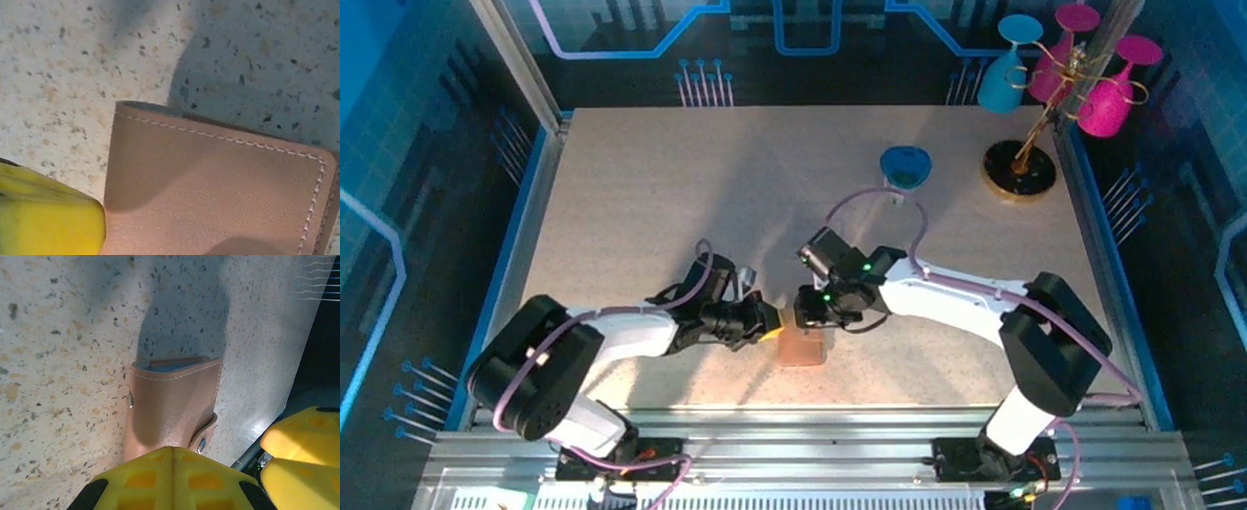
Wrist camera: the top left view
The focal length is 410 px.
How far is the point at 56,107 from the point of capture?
170 millimetres

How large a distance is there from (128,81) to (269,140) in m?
0.061

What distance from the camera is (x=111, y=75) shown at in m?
0.158

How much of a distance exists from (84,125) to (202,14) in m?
0.063

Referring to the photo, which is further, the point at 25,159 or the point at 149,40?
the point at 25,159

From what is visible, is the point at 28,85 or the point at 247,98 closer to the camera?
the point at 247,98

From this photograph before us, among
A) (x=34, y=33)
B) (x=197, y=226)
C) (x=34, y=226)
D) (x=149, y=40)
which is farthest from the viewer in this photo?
(x=34, y=33)

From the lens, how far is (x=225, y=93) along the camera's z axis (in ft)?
0.461

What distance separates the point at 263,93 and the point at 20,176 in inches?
3.21

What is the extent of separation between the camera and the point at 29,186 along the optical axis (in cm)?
11.7

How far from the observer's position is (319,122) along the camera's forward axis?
12.9 cm

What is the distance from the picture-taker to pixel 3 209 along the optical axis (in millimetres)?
98

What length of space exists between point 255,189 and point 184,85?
1.82 inches

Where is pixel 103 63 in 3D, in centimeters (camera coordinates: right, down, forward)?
(-2.5, -2.3, 15.9)

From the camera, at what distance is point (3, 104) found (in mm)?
181

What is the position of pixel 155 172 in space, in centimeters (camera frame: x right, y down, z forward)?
(-0.5, 1.5, 13.3)

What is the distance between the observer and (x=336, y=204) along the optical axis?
12.0cm

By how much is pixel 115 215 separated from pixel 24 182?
3.5 cm

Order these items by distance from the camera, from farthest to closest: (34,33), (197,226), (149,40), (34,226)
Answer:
(34,33)
(149,40)
(197,226)
(34,226)

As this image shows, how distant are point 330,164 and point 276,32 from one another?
0.045m

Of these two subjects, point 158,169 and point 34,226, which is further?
point 158,169

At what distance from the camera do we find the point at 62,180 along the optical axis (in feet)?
0.567

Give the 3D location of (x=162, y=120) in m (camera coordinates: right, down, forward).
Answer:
(-0.002, -0.002, 0.130)
